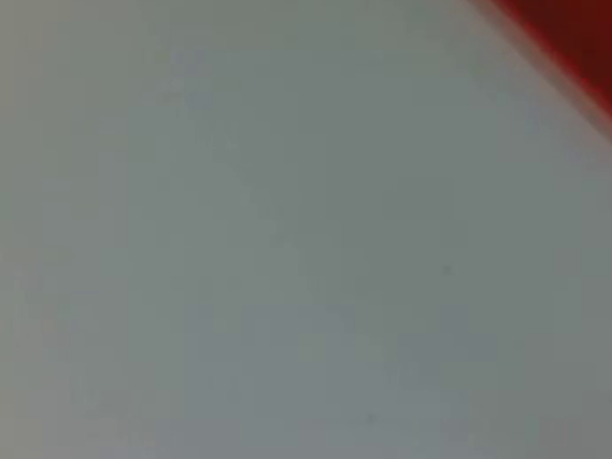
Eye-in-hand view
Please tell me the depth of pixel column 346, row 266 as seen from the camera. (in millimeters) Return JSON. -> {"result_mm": 507}
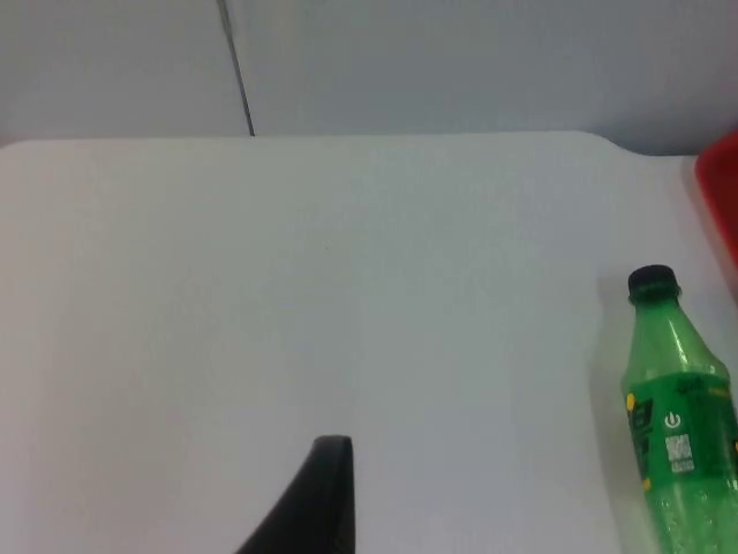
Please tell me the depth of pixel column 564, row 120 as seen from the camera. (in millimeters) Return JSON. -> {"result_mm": 552}
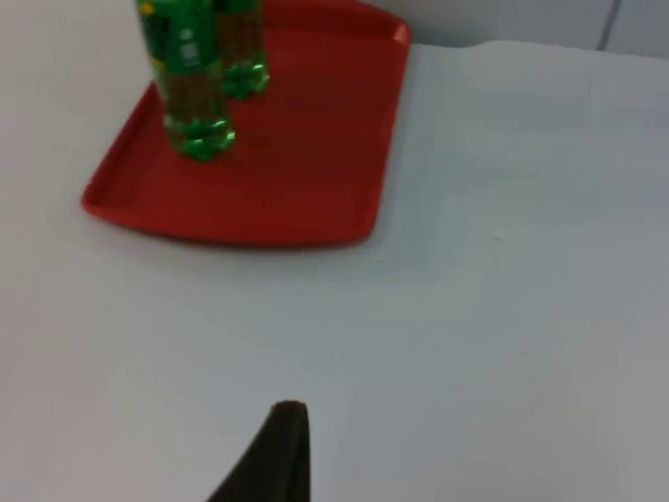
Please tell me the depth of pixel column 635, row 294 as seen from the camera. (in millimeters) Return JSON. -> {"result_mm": 484}
